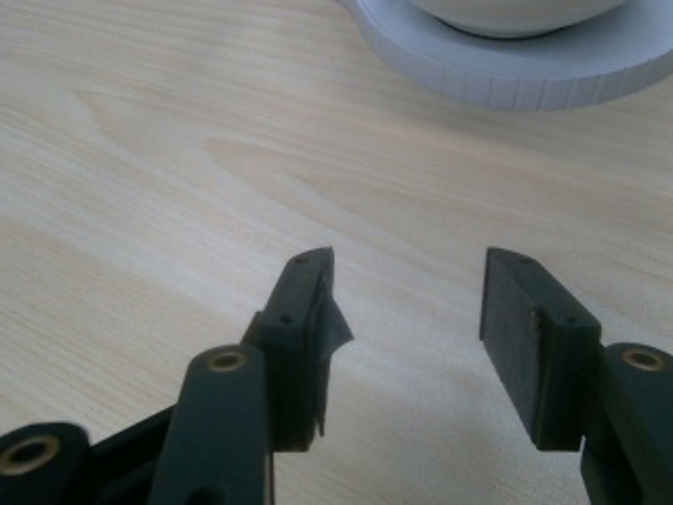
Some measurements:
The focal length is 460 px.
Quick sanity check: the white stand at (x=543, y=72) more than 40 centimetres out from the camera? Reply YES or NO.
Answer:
NO
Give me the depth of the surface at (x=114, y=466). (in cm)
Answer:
6.3
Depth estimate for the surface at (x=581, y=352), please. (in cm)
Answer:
6.9
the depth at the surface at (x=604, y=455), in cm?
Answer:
6.5
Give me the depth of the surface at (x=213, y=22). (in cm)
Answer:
24.6
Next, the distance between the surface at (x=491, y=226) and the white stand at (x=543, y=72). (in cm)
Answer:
6.8
